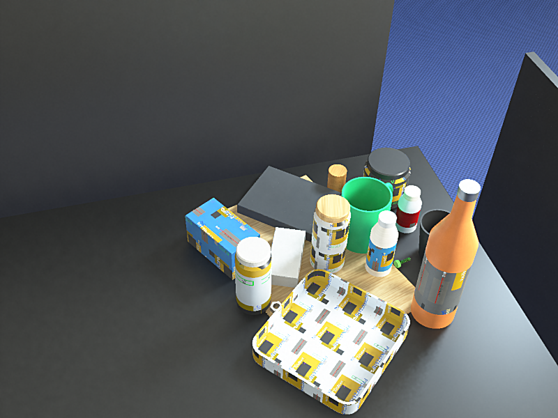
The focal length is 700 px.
In this photo, does the tray at pixel (331, 340) lie less than 2 metres from the point the shot was taken from? (Y/N)
Y

In this photo, does the box at pixel (287, 256) lie less than 0.5 metres from the point the shot was taken from? (Y/N)
N

In this photo, does point (487, 375) lie less than 2 metres from the point the shot was taken from? (Y/N)
Y

In this photo, does the jar at pixel (253, 275) lie less than 2 metres from the point the shot was taken from? (Y/N)
Y

In this photo, does point (352, 403) lie less than 1.7 metres from the point the shot was taken from? (Y/N)
Y

In this photo, does point (2, 20) lie less than 0.7 metres from the point the shot was taken from? (Y/N)
N

Point (190, 233) is how far from the camera? Reply in plain English.
Somewhere near 1.30 metres.

Distance between the box at pixel (287, 256) and the jar at pixel (253, 275) please
Reply in plain English.
~0.15 metres

